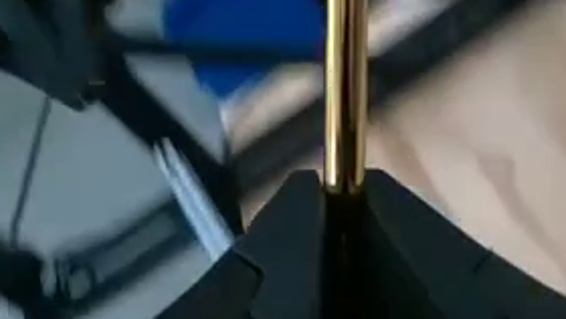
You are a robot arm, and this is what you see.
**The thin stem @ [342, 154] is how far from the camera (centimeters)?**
9.6

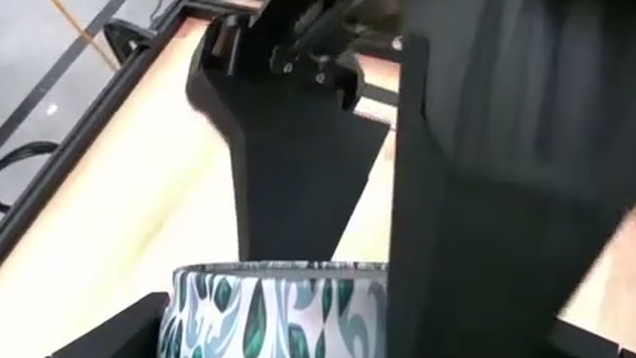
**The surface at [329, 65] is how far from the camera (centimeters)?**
13.9

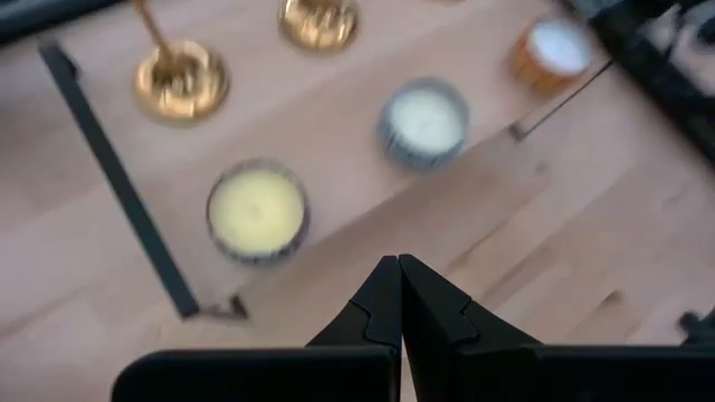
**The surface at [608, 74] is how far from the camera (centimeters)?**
53.0

